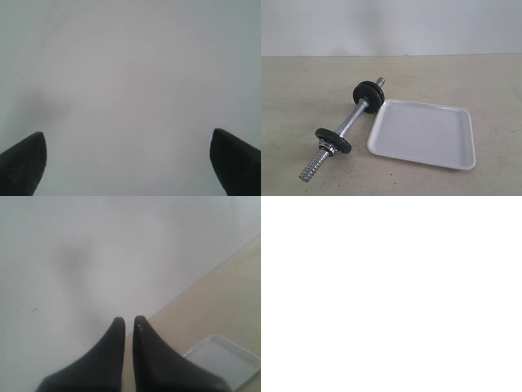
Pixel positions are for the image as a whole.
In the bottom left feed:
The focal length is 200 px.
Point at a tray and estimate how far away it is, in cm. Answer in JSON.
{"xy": [228, 359], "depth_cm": 60.6}
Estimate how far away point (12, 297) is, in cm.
61.2
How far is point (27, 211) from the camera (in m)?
0.584
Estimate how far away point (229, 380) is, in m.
0.551
